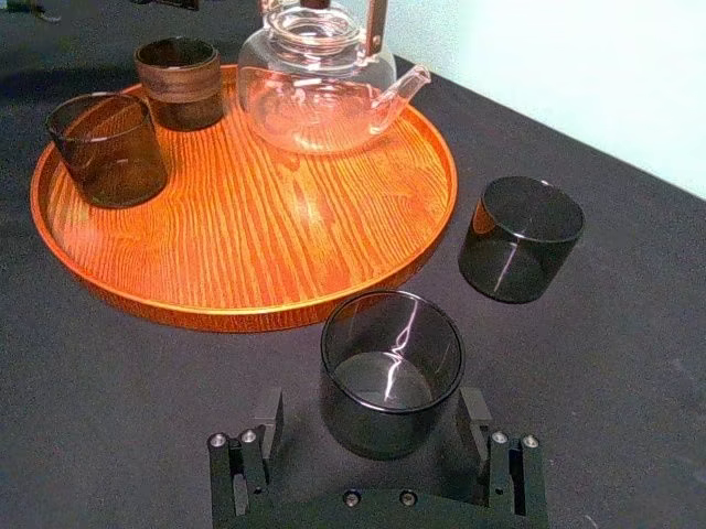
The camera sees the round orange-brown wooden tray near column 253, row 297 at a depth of 274 mm.
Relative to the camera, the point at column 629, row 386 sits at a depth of 253 mm.
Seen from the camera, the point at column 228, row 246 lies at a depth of 303 mm.
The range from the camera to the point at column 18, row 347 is 243 mm.
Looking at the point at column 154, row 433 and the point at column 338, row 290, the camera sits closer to the point at column 154, row 433.
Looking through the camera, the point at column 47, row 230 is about 282 mm away.
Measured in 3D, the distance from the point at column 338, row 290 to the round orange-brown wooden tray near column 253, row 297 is 54 mm.
